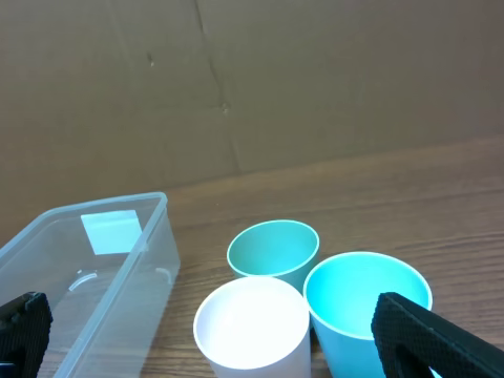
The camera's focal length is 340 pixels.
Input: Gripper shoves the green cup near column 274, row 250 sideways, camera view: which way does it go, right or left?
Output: right
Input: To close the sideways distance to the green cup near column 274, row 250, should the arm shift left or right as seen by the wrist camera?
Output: right
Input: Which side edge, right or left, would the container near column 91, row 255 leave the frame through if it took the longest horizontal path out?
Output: right
